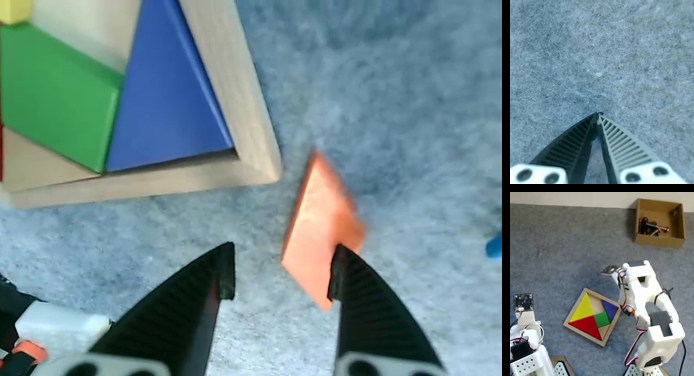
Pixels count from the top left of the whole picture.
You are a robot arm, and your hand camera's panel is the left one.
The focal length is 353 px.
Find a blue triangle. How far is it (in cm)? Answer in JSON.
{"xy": [169, 95], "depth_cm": 9.7}
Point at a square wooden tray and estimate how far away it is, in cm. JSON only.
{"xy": [235, 95], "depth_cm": 9.4}
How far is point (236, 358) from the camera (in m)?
0.204
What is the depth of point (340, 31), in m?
0.086
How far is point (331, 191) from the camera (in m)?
0.113
